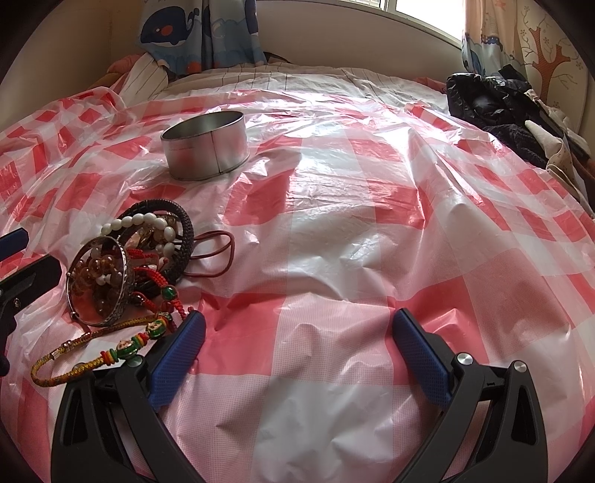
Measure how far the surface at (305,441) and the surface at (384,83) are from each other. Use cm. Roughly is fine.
approx. 97 centimeters
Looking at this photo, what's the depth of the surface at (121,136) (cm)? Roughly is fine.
approx. 27 centimeters
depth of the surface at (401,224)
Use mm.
approx. 152 millimeters
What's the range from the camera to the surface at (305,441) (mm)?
approx. 61 millimeters
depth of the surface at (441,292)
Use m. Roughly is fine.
approx. 0.11 meters
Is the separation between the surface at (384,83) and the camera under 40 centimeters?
no
